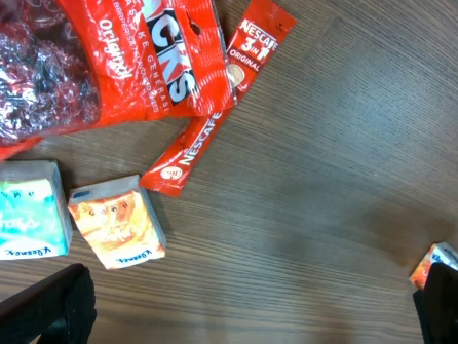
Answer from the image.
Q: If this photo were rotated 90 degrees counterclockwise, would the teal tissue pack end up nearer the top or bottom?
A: Bottom.
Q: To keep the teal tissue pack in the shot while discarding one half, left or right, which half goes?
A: Right.
